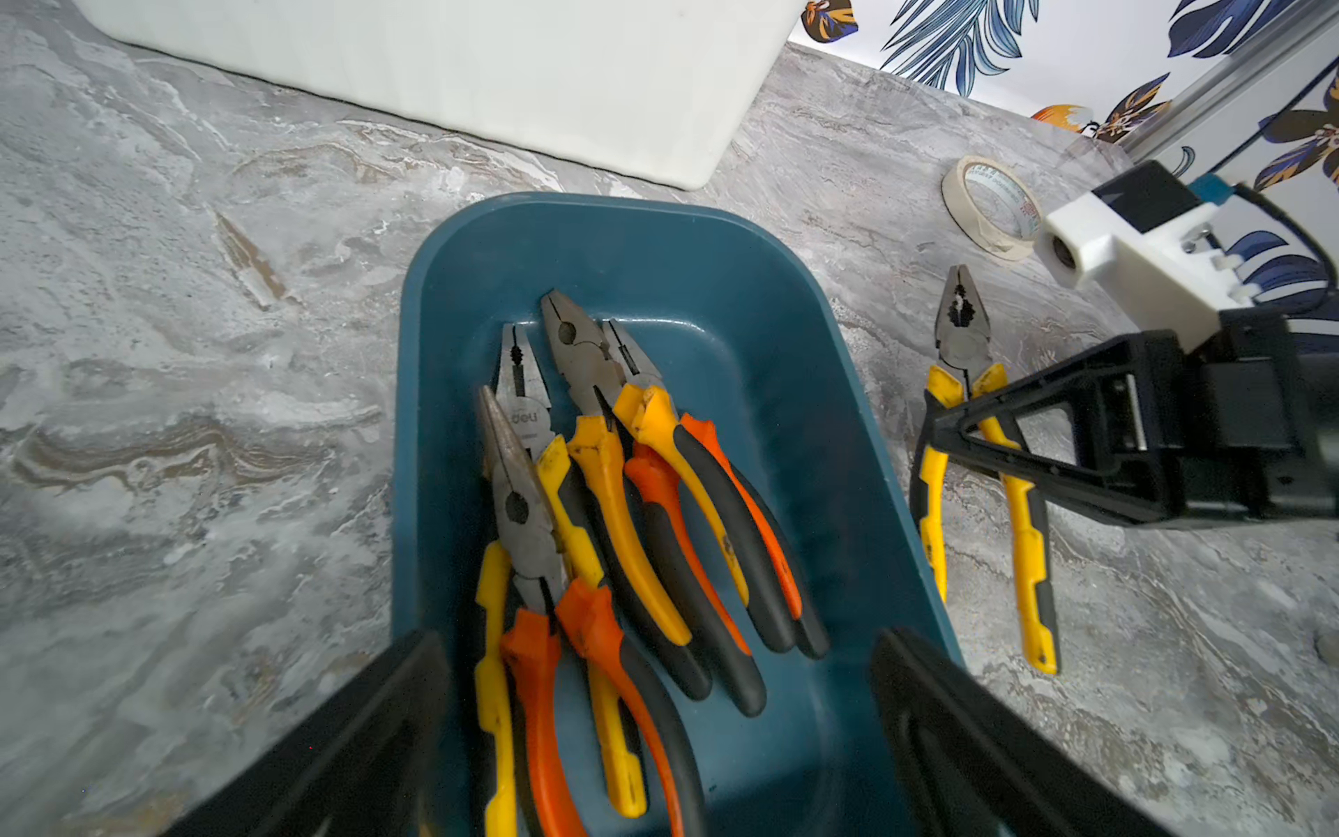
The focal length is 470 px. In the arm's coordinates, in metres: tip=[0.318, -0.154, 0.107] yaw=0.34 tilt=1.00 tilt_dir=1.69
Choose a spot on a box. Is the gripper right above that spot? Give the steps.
Box: pixel (725, 290)
Where the gripper would land: (600, 662)
Gap right in the picture ≈ 0.054 m
Gap up in the picture ≈ 0.151 m
Picture right, in the arm's axes = (cos(yaw), sin(yaw)) = (cos(0.34), sin(0.34)) = (0.943, 0.333)
Picture up, in the arm's axes = (-sin(yaw), cos(yaw)) = (-0.333, 0.943)
Move = gap right × picture right + gap up × picture up = 0.054 × (0.943, 0.333) + 0.151 × (-0.333, 0.943) = (0.001, 0.160) m
New position = tip + move = (0.318, -0.154) + (0.001, 0.160) = (0.319, 0.006) m
Length of the move = √(0.001² + 0.160²) = 0.160 m
Lined up (within 0.02 m)? 0.160 ≥ 0.02, so no
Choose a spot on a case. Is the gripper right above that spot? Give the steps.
Case: pixel (506, 71)
Where the gripper would land: (600, 662)
Gap right in the picture ≈ -0.062 m
Gap up in the picture ≈ 0.232 m
Picture right, in the arm's axes = (cos(yaw), sin(yaw)) = (cos(0.34), sin(0.34)) = (0.943, 0.333)
Picture up, in the arm's axes = (-sin(yaw), cos(yaw)) = (-0.333, 0.943)
Move = gap right × picture right + gap up × picture up = -0.062 × (0.943, 0.333) + 0.232 × (-0.333, 0.943) = (-0.136, 0.198) m
New position = tip + move = (0.318, -0.154) + (-0.136, 0.198) = (0.182, 0.044) m
Length of the move = √((-0.136)² + 0.198²) = 0.240 m
Lined up (within 0.02 m)? 0.240 ≥ 0.02, so no
